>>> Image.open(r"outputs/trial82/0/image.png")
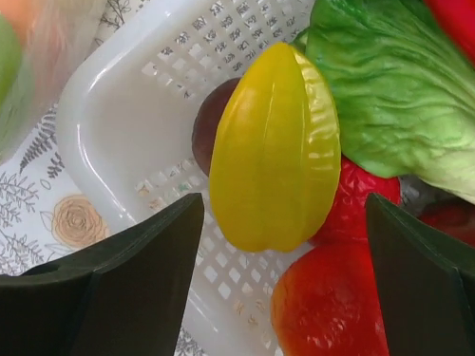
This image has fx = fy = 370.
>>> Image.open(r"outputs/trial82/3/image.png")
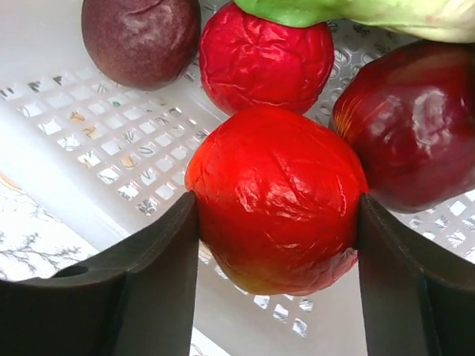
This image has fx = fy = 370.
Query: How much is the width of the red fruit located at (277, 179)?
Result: About 2.4 inches
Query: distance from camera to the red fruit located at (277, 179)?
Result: About 4.6 inches
